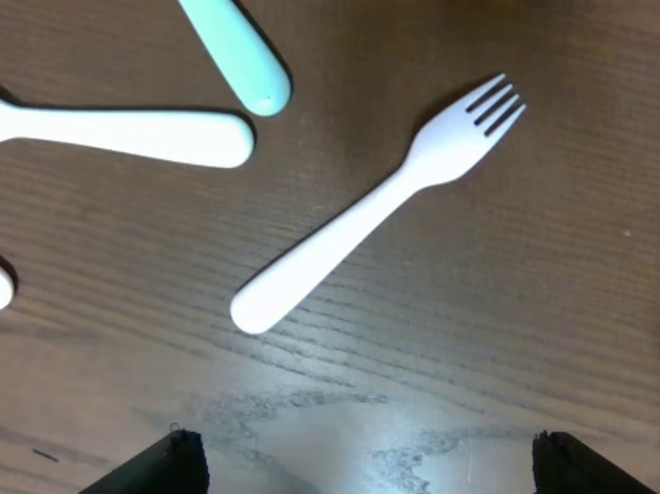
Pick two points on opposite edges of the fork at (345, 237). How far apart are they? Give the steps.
True span: about 16.0 cm
Edge pixels: (242, 329), (511, 90)
Span in pixels = sqrt((511 - 242)^2 + (329 - 90)^2) = 360 px
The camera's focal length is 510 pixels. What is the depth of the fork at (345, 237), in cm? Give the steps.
Distance = focal length * true span / span in pixels = 510 * 16.0 / 360 = 22.7 cm
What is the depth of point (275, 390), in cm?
24.6
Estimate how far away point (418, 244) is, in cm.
22.8
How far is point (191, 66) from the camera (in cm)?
21.3
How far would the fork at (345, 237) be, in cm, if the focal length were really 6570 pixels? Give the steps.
Distance = focal length * true span / span in pixels = 6570 * 16.0 / 360 = 292.0 cm
